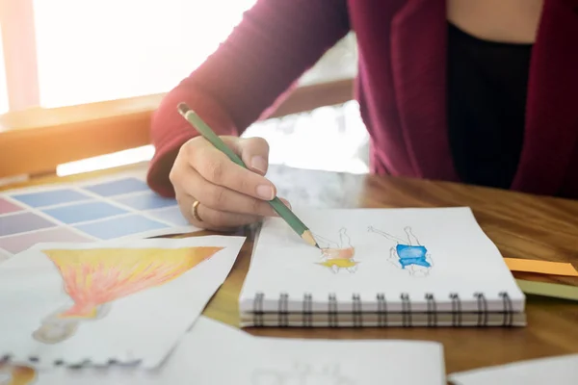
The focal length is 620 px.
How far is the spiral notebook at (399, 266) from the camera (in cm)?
50.3
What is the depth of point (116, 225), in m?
0.672
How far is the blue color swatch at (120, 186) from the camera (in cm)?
80.8
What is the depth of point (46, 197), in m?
0.764
